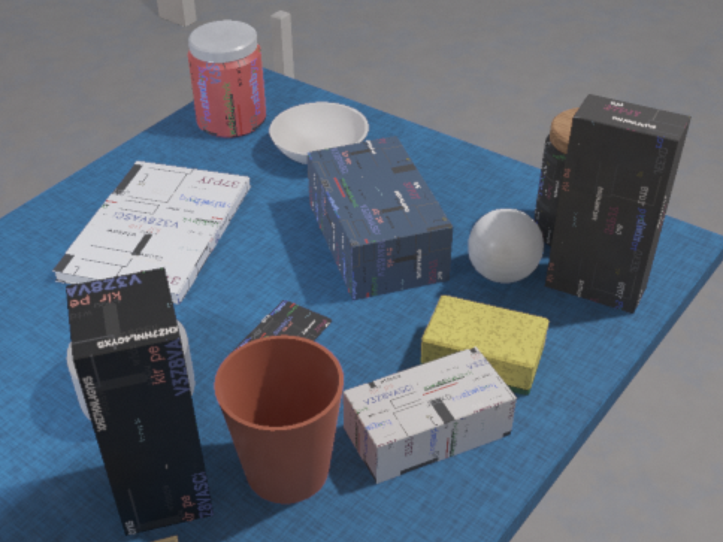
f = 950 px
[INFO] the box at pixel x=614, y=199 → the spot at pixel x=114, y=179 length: 53 centimetres.
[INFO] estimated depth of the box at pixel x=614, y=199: 79 centimetres.
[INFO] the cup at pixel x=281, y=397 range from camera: 71 centimetres.
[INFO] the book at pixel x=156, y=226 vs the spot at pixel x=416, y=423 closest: The spot at pixel x=416, y=423.
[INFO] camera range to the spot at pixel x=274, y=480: 67 centimetres.
